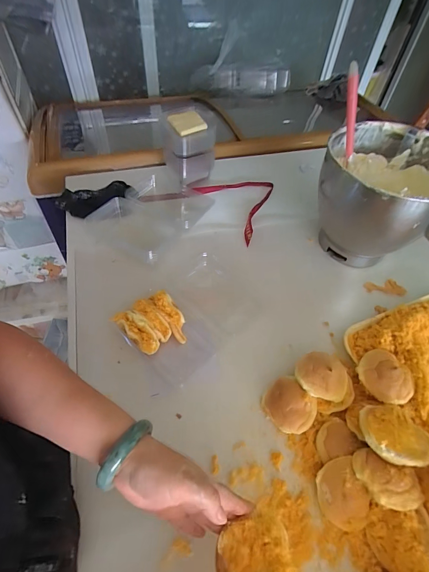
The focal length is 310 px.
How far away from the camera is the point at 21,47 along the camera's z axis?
3.395 feet

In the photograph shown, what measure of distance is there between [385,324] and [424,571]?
0.330 metres

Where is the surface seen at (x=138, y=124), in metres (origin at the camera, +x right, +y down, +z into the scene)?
(-0.298, -0.629, 1.210)

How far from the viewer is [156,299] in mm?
531

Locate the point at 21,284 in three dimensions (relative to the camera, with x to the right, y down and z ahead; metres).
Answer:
(-0.884, -0.007, 1.419)

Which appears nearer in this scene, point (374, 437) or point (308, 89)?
point (374, 437)

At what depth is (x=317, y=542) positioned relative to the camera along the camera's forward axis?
0.387 meters

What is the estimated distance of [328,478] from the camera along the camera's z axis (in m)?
0.402

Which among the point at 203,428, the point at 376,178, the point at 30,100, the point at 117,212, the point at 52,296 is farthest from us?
the point at 52,296

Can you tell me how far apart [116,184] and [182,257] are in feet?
0.938

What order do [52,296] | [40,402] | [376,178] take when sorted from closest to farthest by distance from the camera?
[40,402]
[376,178]
[52,296]

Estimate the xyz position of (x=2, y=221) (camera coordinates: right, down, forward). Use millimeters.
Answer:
(-770, -234, 1126)

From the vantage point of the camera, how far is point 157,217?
2.277 feet

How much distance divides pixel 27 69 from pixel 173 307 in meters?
1.161

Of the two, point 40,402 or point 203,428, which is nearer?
point 40,402

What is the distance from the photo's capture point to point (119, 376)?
1.630ft

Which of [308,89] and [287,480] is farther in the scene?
[308,89]

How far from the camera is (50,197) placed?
82.5 centimetres

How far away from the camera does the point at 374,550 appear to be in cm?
37.6

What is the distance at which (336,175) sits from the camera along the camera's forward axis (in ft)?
1.892

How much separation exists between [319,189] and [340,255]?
153 mm

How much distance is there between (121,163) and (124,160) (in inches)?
0.50

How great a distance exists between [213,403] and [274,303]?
0.219 meters
